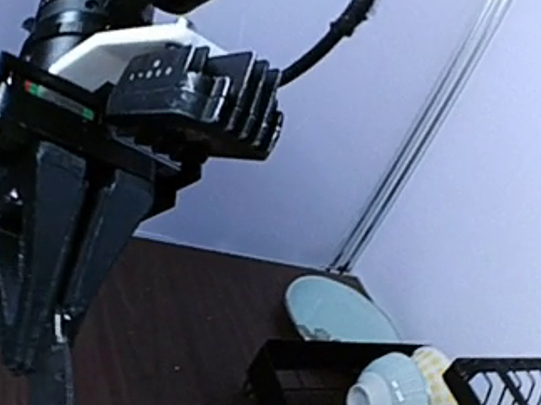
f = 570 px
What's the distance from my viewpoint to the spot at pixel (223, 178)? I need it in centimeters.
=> 86.9 cm
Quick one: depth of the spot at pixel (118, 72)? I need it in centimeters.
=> 19.4 cm
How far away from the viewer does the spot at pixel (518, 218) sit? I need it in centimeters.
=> 74.4 cm
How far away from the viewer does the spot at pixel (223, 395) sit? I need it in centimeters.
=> 60.8 cm
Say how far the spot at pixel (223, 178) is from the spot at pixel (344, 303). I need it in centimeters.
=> 26.6 cm
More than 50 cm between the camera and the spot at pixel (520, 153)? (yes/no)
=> Yes
